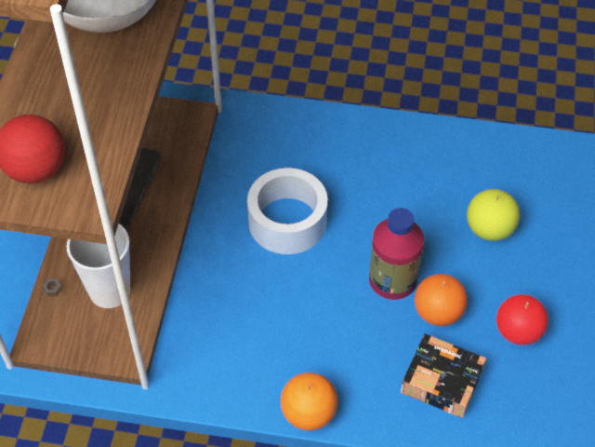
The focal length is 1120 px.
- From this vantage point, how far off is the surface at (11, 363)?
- 1.32 metres
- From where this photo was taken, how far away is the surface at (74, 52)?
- 1.20 metres
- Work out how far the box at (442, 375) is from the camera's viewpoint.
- 1.29 metres
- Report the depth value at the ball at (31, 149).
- 1.05 metres
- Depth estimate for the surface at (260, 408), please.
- 1.30 metres
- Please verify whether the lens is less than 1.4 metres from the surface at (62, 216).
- yes
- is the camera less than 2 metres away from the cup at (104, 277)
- yes
